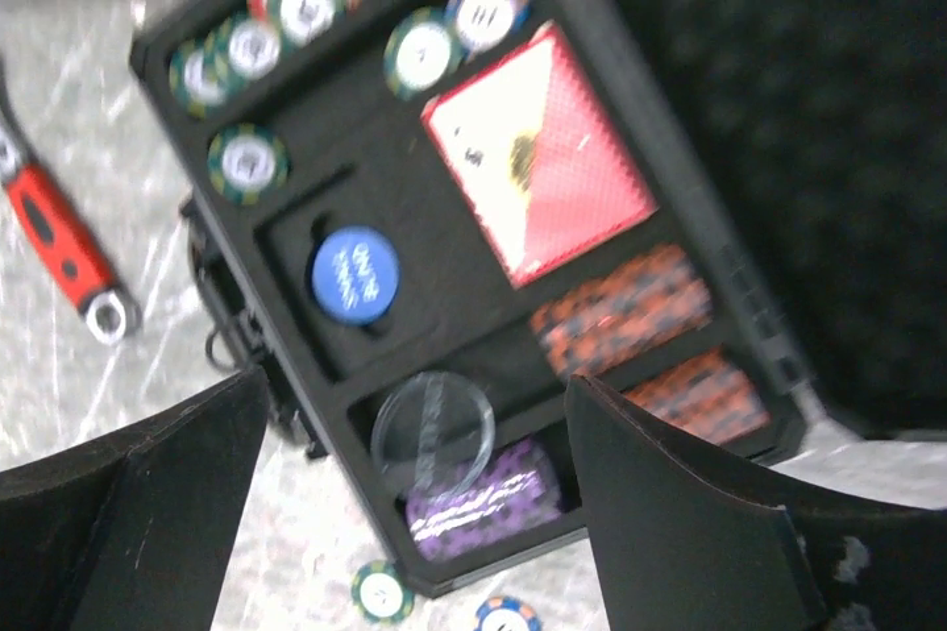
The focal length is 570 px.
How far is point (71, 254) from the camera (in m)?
0.37
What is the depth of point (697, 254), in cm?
24.3
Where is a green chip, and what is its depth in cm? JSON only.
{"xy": [249, 165], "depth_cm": 29.7}
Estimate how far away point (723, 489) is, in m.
0.07
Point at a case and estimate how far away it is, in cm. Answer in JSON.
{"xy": [369, 178], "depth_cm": 27.5}
